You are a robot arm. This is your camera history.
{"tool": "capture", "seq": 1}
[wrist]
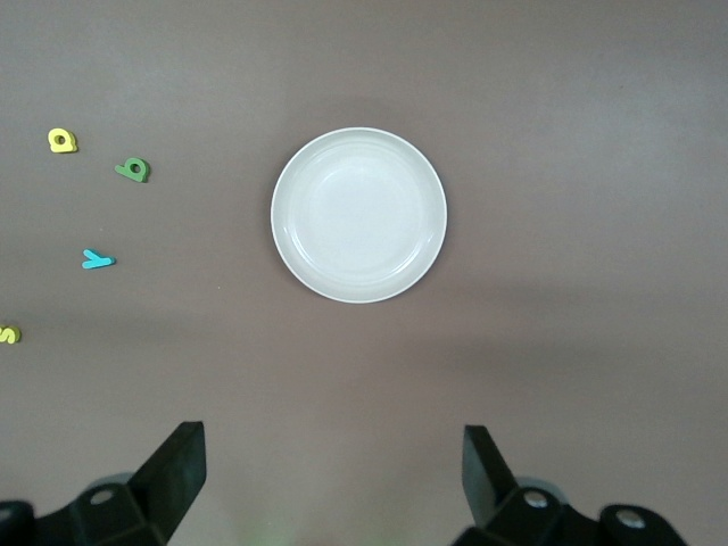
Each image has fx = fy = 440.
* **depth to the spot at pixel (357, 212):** 51.4 cm
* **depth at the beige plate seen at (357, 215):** 51.5 cm
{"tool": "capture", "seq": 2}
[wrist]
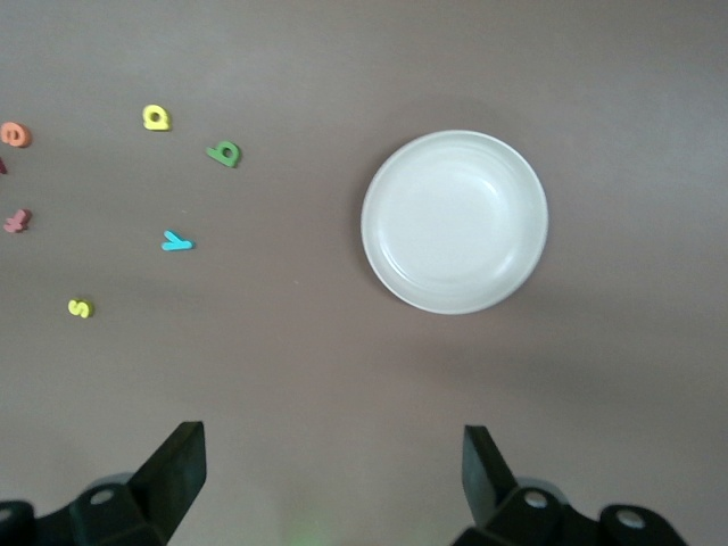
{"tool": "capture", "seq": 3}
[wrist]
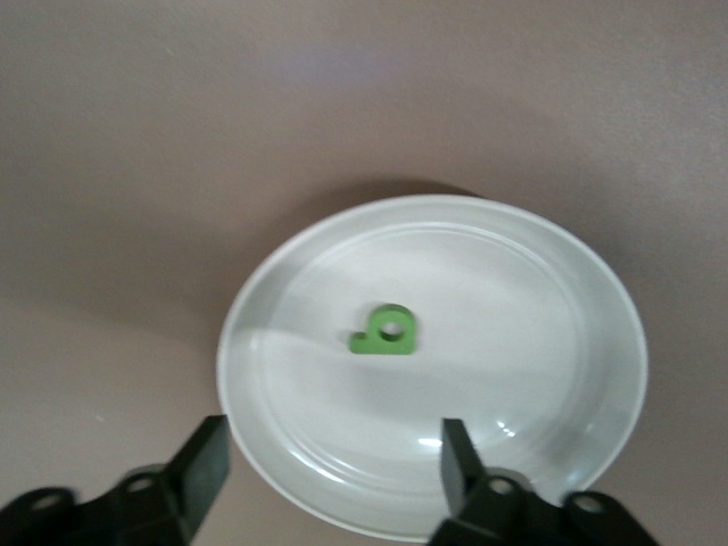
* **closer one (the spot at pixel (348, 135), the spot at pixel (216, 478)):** The spot at pixel (216, 478)
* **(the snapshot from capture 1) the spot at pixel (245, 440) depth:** 58.6 cm
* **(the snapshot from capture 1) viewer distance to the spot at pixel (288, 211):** 50.4 cm
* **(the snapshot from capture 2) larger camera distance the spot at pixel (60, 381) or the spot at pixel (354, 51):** The spot at pixel (60, 381)
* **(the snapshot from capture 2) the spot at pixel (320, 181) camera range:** 49.1 cm
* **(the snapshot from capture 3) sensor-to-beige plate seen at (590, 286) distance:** 18.7 cm
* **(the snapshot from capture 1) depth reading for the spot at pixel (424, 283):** 54.0 cm
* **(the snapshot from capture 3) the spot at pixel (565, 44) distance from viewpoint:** 16.8 cm
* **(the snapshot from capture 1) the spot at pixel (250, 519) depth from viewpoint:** 61.6 cm
